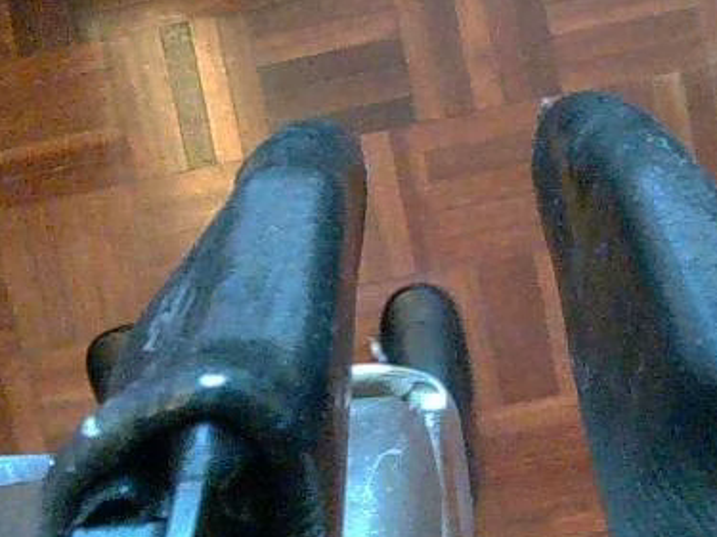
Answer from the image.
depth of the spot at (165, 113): 69.8 centimetres.
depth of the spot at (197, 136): 69.6 centimetres.
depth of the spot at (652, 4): 64.5 centimetres.
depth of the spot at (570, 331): 8.5 centimetres.
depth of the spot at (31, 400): 73.3 centimetres.
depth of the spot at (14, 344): 73.1 centimetres.
